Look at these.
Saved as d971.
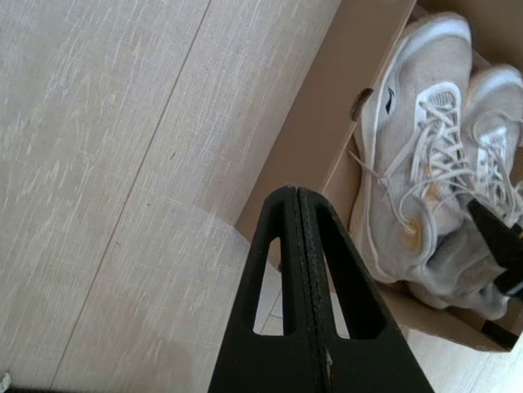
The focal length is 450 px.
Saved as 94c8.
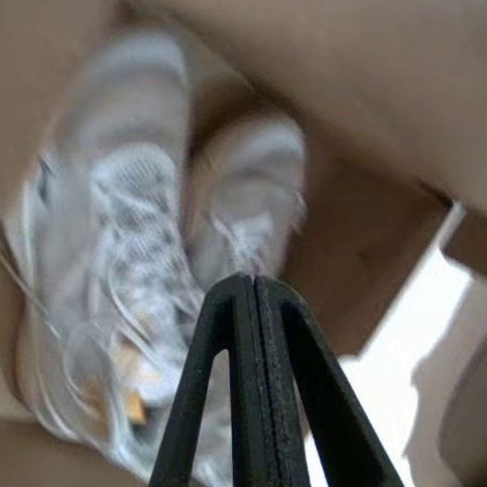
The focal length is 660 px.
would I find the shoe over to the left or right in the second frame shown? Left.
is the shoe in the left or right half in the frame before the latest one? Right.
